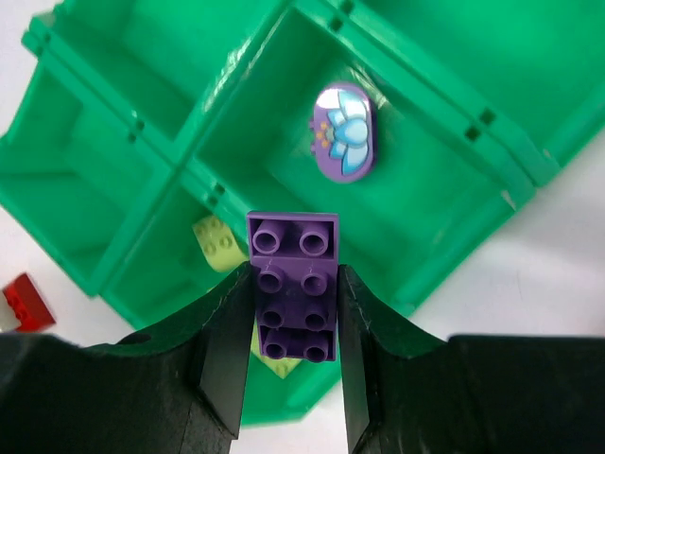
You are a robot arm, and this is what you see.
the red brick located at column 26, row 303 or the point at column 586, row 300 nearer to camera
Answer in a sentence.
The point at column 586, row 300 is nearer the lens.

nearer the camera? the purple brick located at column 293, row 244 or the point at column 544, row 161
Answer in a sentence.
The purple brick located at column 293, row 244 is closer.

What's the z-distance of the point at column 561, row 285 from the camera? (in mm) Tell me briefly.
256 mm.

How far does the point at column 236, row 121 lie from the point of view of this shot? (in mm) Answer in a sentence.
Its depth is about 231 mm.

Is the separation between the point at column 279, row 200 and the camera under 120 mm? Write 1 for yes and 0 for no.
0

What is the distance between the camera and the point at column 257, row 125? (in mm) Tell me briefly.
Roughly 257 mm.

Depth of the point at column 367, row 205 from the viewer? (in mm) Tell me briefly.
Depth: 280 mm.

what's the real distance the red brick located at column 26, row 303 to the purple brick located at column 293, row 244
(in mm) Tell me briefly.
Close to 381 mm.

